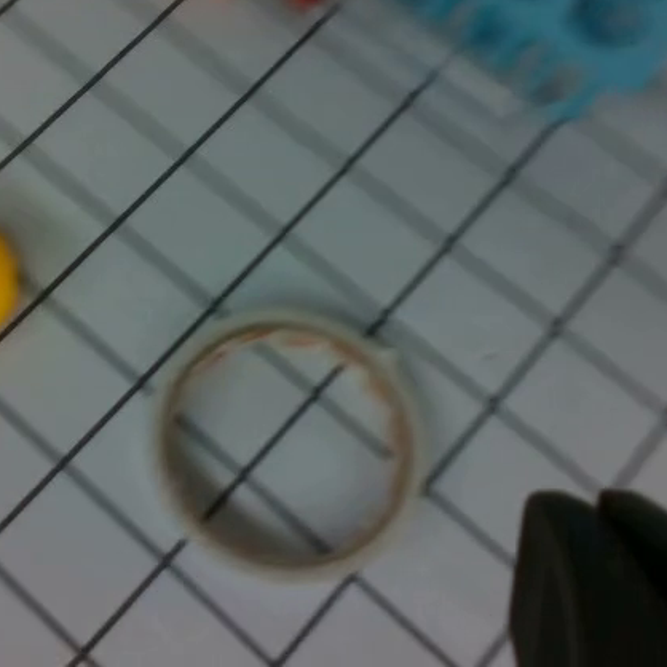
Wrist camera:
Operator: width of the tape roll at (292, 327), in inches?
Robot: Somewhere near 3.8 in.
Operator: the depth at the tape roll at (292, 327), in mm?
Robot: That's 365 mm.
